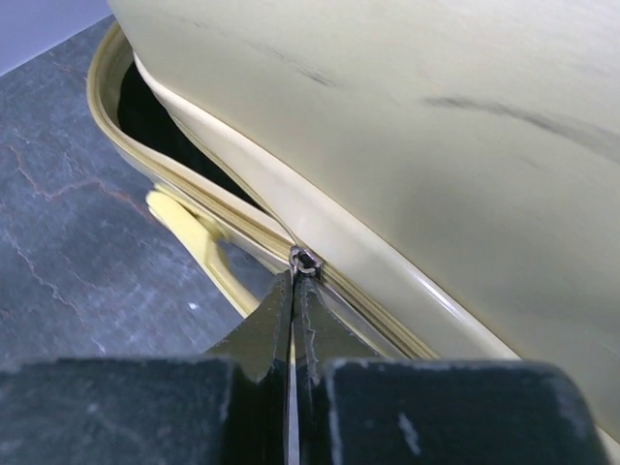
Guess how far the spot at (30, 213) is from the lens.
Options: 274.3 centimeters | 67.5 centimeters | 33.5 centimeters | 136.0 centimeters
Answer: 33.5 centimeters
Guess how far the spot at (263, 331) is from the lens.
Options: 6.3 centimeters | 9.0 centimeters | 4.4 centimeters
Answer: 9.0 centimeters
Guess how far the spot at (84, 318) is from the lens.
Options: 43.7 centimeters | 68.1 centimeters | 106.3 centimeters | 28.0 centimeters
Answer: 28.0 centimeters
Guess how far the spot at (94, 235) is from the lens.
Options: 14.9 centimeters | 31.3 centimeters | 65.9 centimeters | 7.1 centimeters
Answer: 31.3 centimeters
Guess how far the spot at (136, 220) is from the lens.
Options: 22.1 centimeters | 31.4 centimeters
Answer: 31.4 centimeters
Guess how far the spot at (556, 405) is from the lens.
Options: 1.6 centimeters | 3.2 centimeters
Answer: 3.2 centimeters
